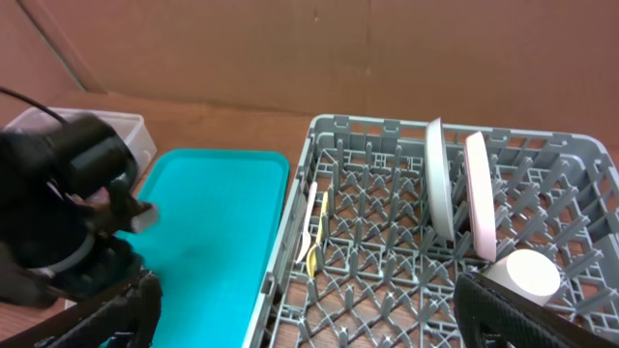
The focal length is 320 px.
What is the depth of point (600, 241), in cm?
45.3
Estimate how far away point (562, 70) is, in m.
0.536
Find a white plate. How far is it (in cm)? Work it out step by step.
Pixel: (437, 167)
Opposite edges: (431, 122), (444, 237)
Size in the image = √((444 − 431)² + (237 − 122)²) = 116 px
True size ≈ 15.6 cm
Distance from the camera = focal length × true size / size in the image = 320 × 15.6 / 116 = 43.0 cm
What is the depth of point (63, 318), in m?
0.063
